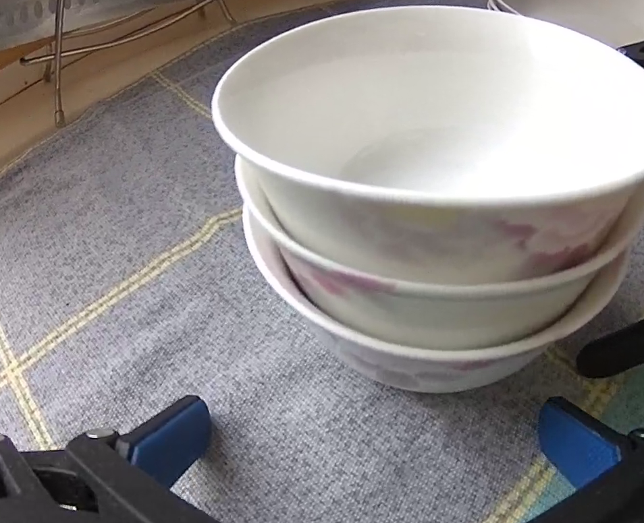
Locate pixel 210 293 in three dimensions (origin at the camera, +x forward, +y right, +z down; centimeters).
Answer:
(18.9, -4.3, 1.2)

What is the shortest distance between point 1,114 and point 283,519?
373mm

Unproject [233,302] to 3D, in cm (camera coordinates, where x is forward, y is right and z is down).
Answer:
(18.5, -3.3, 1.5)

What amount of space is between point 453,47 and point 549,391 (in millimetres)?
119

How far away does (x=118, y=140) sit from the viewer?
0.267m

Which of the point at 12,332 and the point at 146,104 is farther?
the point at 146,104

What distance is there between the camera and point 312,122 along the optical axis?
5.94 inches

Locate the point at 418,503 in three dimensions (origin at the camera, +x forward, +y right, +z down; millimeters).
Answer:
(130, 26, 69)

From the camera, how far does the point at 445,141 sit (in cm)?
16.0

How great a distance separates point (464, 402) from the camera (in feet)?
0.490

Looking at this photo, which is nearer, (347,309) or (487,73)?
(347,309)

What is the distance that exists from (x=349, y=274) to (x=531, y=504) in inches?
3.63

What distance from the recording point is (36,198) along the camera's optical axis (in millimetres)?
244

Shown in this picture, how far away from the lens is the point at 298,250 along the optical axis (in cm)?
10.2

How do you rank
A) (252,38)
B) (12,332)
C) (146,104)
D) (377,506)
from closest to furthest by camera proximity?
(377,506), (12,332), (146,104), (252,38)

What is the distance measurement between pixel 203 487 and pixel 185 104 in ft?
0.740

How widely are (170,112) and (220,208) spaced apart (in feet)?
0.340

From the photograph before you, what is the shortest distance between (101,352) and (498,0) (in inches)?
11.34

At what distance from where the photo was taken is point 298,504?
0.133 m

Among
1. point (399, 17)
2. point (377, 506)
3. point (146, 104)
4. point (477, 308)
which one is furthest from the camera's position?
point (146, 104)

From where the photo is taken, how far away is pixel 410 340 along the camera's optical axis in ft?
0.349

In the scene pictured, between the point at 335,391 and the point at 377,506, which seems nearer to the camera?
the point at 377,506

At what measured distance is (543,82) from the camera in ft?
0.464
